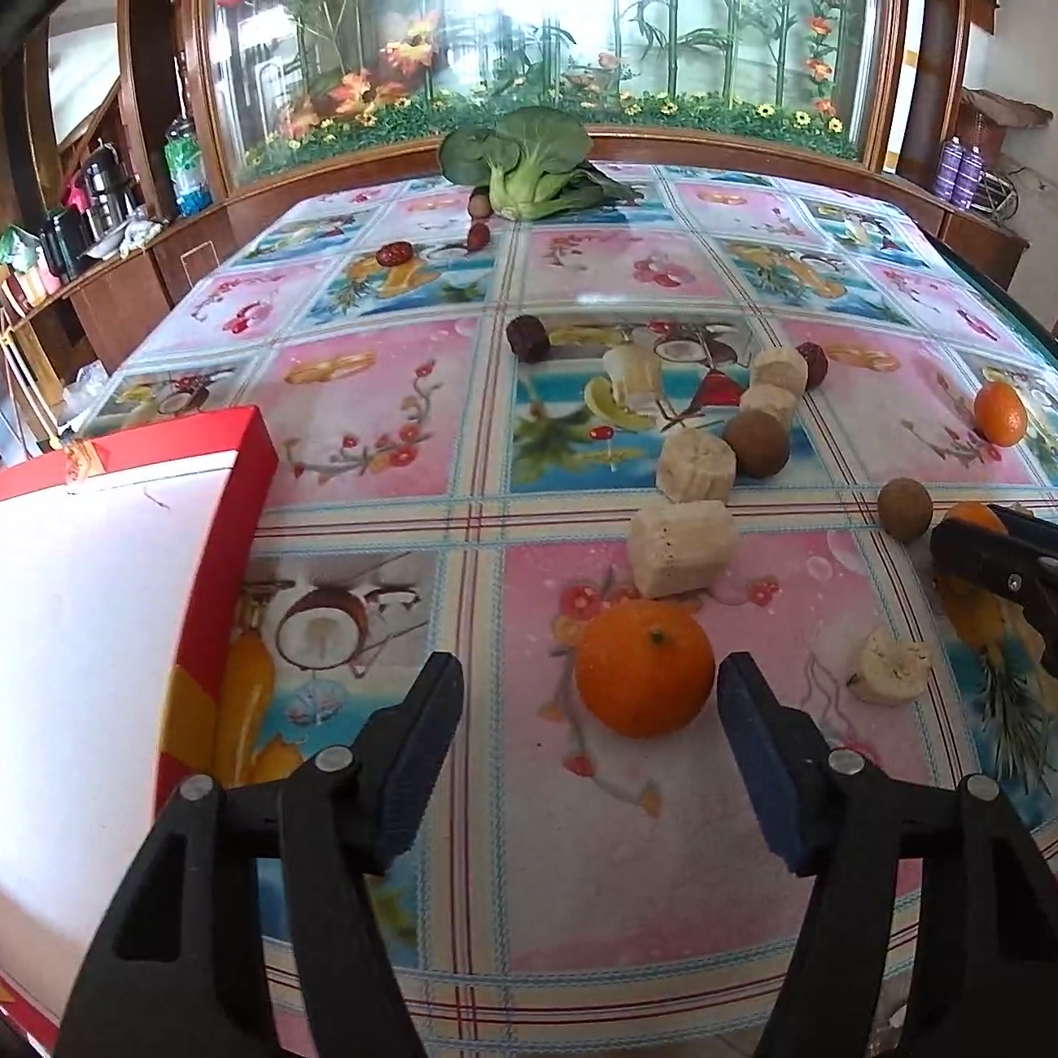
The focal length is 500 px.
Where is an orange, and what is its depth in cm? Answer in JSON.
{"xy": [644, 662], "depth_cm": 10.4}
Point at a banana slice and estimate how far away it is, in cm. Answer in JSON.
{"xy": [894, 670], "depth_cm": 11.9}
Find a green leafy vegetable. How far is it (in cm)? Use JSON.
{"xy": [532, 163], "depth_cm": 31.6}
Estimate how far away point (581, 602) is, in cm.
14.8
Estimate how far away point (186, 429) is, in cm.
15.9
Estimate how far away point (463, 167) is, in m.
0.324
